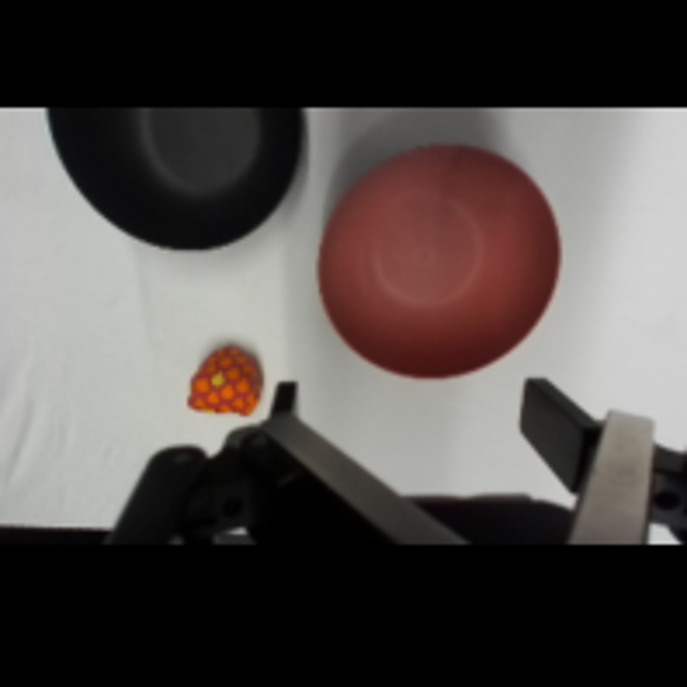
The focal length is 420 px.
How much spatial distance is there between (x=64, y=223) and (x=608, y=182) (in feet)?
1.516

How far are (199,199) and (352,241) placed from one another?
13.3 centimetres

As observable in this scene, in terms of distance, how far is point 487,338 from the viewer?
0.355 metres

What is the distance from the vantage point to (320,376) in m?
0.410

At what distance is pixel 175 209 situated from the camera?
1.107 feet

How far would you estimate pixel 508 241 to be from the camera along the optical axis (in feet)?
1.135

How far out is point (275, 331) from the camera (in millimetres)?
394

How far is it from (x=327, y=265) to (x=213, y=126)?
5.72 inches

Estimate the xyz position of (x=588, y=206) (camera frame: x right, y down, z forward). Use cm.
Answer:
(20.1, -11.3, 35.1)

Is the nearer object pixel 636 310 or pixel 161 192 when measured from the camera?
pixel 161 192

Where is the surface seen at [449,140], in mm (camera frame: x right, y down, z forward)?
(84, -162, 333)

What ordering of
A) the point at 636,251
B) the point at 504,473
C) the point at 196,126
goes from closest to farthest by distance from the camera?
the point at 196,126
the point at 636,251
the point at 504,473

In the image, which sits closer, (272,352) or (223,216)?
(223,216)

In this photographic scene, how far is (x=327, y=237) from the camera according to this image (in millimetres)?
317

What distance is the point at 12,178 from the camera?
345 millimetres

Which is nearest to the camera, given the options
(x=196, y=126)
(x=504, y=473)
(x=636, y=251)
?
(x=196, y=126)

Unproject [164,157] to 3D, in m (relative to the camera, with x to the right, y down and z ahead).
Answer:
(-0.147, -0.153, 0.335)

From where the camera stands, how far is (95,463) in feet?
1.478

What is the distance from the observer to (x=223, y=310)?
38.6cm

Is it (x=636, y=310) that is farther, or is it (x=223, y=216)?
(x=636, y=310)

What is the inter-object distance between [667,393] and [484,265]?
22.5 centimetres

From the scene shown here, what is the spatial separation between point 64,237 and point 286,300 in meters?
0.206

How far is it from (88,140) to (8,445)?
346 mm
